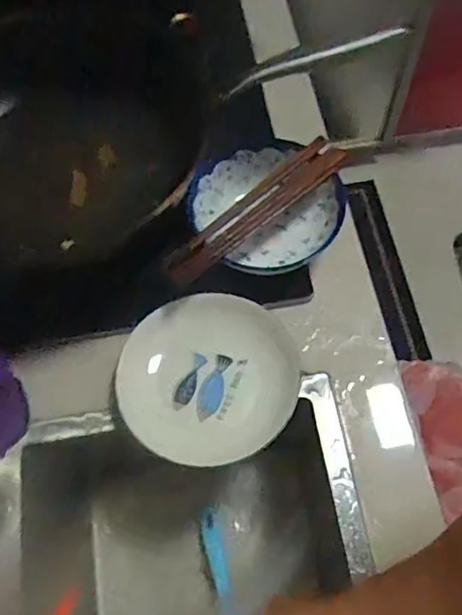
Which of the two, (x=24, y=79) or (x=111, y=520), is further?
(x=24, y=79)

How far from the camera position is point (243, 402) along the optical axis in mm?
564

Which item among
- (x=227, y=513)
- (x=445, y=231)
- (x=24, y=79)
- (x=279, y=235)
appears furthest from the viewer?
(x=445, y=231)

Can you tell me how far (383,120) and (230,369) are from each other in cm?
110.5

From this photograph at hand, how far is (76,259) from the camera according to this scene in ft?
1.953

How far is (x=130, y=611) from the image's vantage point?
67.4 cm

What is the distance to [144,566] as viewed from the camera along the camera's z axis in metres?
0.700

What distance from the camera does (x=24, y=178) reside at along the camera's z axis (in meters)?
0.584

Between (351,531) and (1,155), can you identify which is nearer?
(351,531)

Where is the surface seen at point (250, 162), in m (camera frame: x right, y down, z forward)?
(0.023, -0.167, 0.642)

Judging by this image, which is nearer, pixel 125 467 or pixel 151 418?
pixel 151 418

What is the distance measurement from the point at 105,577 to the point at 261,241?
18.48 inches

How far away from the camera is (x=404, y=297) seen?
4.860ft

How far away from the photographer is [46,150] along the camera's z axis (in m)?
0.583

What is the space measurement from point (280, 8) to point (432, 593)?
798mm

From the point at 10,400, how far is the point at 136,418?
153mm

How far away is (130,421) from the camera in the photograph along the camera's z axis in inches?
21.53

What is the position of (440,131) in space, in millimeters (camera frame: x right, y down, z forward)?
(596, -494, 1560)

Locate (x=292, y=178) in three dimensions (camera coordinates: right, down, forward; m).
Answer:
(0.068, -0.140, 0.605)

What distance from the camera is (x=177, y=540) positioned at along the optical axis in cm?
71.5

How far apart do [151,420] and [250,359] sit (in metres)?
0.123

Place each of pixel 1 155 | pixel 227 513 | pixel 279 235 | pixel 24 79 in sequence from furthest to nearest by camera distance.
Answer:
pixel 24 79
pixel 227 513
pixel 279 235
pixel 1 155

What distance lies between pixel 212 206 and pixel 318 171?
12.8cm
